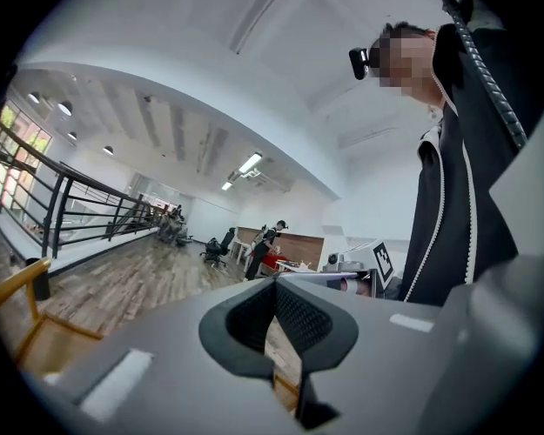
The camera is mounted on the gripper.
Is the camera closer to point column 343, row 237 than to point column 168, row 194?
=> yes
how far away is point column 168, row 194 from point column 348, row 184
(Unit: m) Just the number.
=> 6.88
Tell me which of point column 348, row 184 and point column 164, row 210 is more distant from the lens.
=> point column 164, row 210
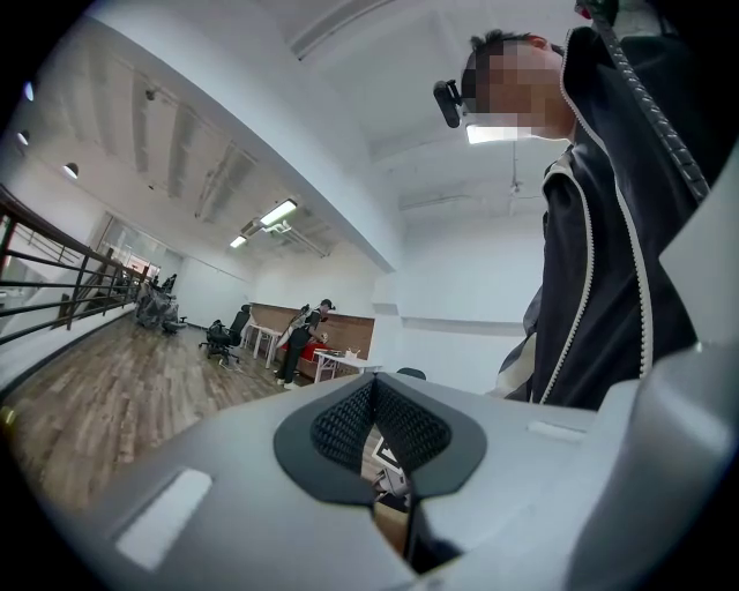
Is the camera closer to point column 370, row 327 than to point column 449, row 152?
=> no
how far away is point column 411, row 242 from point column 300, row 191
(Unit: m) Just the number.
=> 1.94
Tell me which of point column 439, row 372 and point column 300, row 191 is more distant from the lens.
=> point column 439, row 372
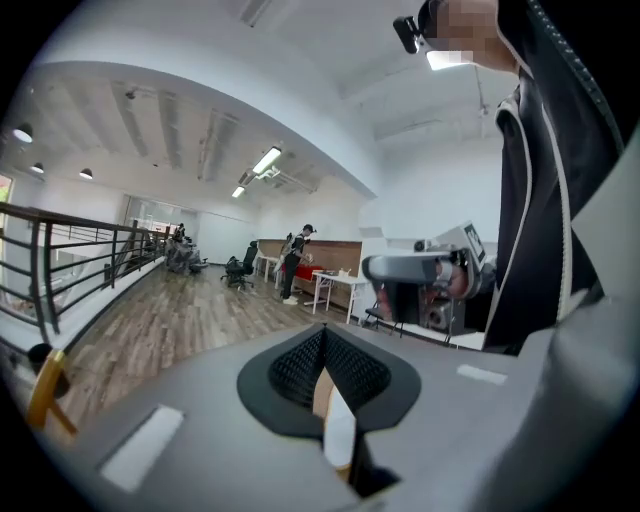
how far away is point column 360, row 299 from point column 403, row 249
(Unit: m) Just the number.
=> 1.08
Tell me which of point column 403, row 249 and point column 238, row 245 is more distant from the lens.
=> point column 238, row 245
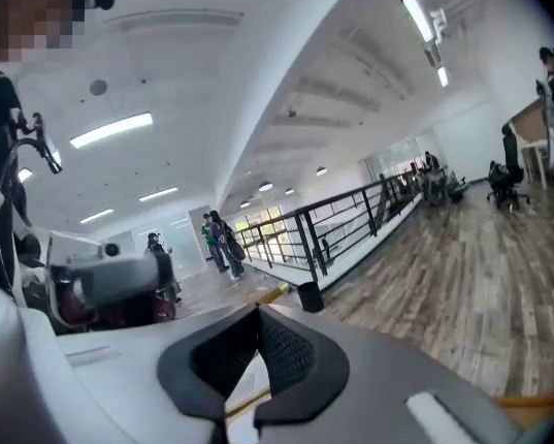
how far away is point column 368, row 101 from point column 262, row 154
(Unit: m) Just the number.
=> 4.08
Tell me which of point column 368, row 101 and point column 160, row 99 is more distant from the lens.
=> point column 368, row 101
